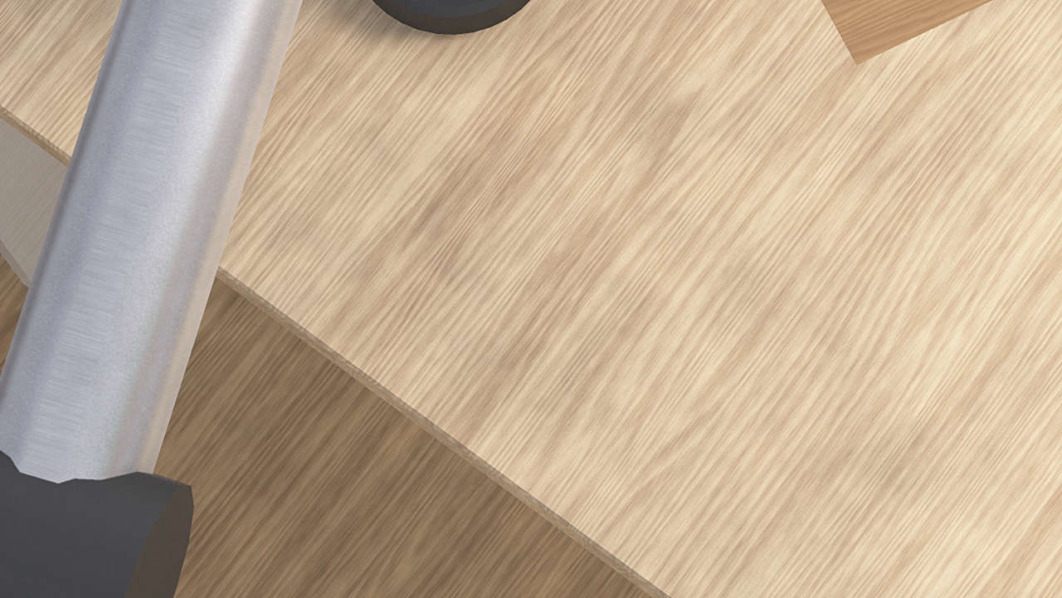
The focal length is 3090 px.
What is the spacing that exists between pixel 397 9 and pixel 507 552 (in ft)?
2.194

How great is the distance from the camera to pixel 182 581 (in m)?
2.242

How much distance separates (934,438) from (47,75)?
518 millimetres

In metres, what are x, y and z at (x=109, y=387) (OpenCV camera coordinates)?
(-0.156, 0.033, 1.148)

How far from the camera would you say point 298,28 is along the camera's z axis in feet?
5.545

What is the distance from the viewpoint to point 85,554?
1127 mm

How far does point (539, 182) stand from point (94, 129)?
1.716 feet

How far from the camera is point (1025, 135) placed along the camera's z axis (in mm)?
1658

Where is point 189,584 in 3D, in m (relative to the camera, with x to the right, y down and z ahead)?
(-0.247, 0.207, 2.242)

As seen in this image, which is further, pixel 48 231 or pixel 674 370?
pixel 674 370

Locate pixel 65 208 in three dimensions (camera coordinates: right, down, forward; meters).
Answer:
(-0.176, -0.034, 1.167)

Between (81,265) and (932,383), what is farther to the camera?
(932,383)

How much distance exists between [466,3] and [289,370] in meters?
0.677

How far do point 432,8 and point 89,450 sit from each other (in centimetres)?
56.2

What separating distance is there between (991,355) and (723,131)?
18.7 centimetres

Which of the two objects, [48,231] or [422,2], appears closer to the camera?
[48,231]

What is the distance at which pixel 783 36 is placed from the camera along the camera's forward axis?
5.506 ft

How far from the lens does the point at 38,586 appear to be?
112.7 centimetres

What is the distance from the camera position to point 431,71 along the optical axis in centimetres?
168.1

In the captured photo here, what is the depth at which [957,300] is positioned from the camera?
5.368ft

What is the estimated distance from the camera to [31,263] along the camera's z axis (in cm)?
223.0
